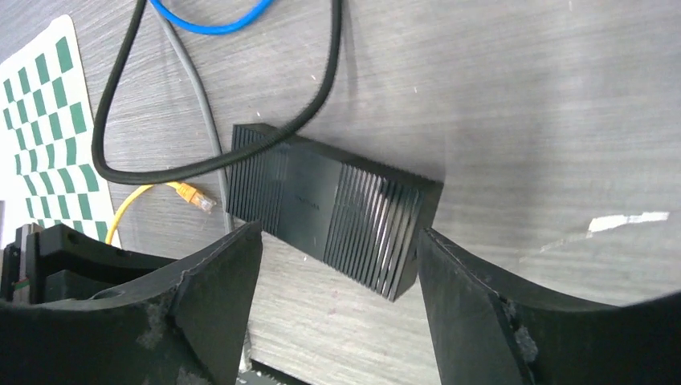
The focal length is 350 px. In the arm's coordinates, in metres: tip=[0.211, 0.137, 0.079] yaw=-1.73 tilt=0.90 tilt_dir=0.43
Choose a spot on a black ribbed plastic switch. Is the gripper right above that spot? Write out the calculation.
Black ribbed plastic switch: pixel (344, 206)
Going straight down, the gripper lands at: (382, 214)
Offset right in the image ≈ -0.024 m
Offset up in the image ≈ 0.001 m
Image right, in the arm's axes = (cos(yaw), sin(yaw)) = (cos(-1.73), sin(-1.73)) = (-0.159, -0.987)
Image up, in the arm's axes = (-sin(yaw), cos(yaw)) = (0.987, -0.159)
Move = offset right * image right + offset up * image up = -0.024 * (-0.159, -0.987) + 0.001 * (0.987, -0.159) = (0.005, 0.024) m
Target = tip + move = (0.211, 0.137) + (0.005, 0.024) = (0.216, 0.161) m
Length of the move = sqrt(0.005^2 + 0.024^2) = 0.025 m
Lined up (within 0.02 m)? 0.025 >= 0.02, so no
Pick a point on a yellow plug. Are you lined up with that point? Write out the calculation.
Yellow plug: pixel (192, 196)
Going straight down, the gripper lands at: (382, 214)
Offset right in the image ≈ -0.192 m
Offset up in the image ≈ -0.014 m (measured parallel to the ground, though from here the point appears above the landing spot)
Image right, in the arm's axes = (cos(yaw), sin(yaw)) = (cos(-1.73), sin(-1.73)) = (-0.159, -0.987)
Image up, in the arm's axes = (-sin(yaw), cos(yaw)) = (0.987, -0.159)
Move = offset right * image right + offset up * image up = -0.192 * (-0.159, -0.987) + (-0.014) * (0.987, -0.159) = (0.017, 0.192) m
Target = tip + move = (0.211, 0.137) + (0.017, 0.192) = (0.228, 0.329) m
Length of the move = sqrt(0.017^2 + 0.192^2) = 0.193 m
Lined up (within 0.02 m)? 0.193 >= 0.02, so no
